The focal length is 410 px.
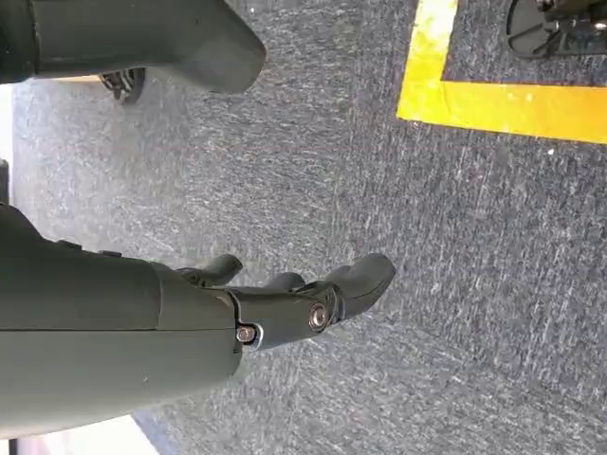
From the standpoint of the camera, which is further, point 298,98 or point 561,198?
point 298,98

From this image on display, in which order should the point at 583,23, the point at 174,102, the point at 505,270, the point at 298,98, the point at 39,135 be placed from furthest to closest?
the point at 39,135
the point at 174,102
the point at 298,98
the point at 505,270
the point at 583,23

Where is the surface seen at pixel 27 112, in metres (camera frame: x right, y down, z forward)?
(-1.286, -0.539, 1.831)

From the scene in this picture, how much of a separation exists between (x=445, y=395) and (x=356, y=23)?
59.2cm

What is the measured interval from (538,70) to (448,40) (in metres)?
0.125

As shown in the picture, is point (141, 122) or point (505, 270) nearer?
point (505, 270)

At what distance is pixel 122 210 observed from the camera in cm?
125.6

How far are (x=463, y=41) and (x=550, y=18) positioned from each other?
0.118 metres

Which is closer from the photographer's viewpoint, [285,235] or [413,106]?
[413,106]

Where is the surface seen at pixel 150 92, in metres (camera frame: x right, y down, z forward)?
(-0.415, -0.366, 1.086)

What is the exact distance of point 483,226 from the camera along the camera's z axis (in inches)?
22.18

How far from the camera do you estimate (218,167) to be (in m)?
0.916

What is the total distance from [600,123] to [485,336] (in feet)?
0.975

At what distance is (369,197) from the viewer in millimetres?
672

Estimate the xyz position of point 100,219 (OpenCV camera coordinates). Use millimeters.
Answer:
(-705, -28, 1378)

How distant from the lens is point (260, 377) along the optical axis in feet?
2.945

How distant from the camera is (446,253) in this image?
0.600m

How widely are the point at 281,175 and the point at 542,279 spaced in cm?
46.5

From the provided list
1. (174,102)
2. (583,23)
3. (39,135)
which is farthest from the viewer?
(39,135)

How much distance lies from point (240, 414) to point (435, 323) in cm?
56.8

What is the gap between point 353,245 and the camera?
703mm

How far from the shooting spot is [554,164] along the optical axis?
0.504m

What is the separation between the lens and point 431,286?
621mm
